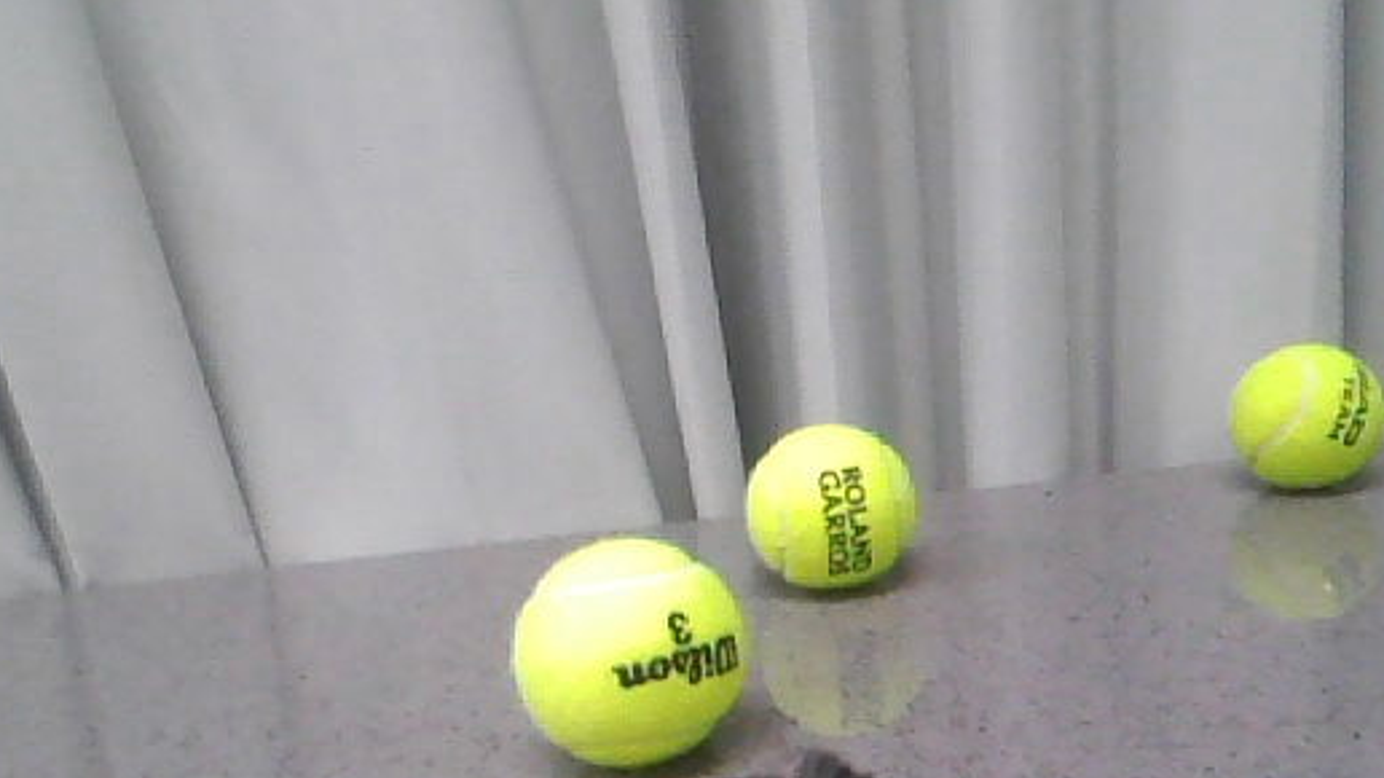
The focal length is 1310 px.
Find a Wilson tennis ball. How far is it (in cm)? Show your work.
Location: (628, 637)
Edge pixels: (535, 591), (723, 716)
Apparent size = sqrt((723 - 535)^2 + (716 - 591)^2) = 226 px
True size ≈ 6.4 cm
Distance from the camera = focal length * true size / apparent size = 1310 * 6.4 / 226 = 37.1 cm
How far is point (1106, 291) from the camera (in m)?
0.669
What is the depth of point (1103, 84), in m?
0.634
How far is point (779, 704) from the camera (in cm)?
42.7
